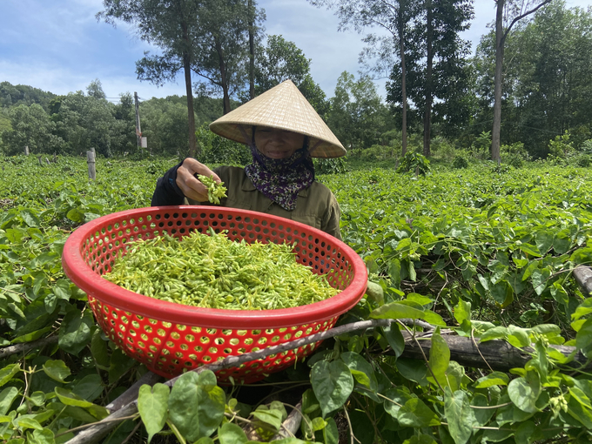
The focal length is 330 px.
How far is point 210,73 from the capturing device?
78.6 ft

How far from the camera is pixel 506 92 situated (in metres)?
35.1

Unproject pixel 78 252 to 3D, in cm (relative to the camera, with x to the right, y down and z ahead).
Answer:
(-60, 8, 90)

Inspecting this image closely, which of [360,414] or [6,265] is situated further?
[6,265]

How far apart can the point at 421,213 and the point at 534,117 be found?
121ft

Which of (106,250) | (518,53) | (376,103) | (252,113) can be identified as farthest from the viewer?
(376,103)

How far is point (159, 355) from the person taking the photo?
0.81m

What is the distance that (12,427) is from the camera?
79 centimetres

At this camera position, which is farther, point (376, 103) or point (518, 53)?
point (376, 103)

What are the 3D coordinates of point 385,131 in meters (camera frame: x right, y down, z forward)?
(12.14, -12.37, 44.34)

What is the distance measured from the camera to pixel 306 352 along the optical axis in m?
0.92

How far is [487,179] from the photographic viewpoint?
23.1ft

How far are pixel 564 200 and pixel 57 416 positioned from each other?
14.2ft

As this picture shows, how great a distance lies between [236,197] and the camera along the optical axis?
7.04 feet

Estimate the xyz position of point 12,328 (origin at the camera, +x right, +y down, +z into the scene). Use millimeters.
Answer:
(-943, 355, 1085)

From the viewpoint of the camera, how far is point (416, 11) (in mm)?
22828

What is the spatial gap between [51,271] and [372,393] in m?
1.24

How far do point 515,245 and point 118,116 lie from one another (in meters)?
55.3

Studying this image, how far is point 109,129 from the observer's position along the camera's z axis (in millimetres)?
41781

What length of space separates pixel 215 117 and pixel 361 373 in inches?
1917

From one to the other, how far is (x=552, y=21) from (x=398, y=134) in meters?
17.4

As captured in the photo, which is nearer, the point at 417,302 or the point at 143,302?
the point at 143,302

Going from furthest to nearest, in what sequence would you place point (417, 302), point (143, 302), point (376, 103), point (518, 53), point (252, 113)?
point (376, 103) > point (518, 53) > point (252, 113) > point (417, 302) > point (143, 302)
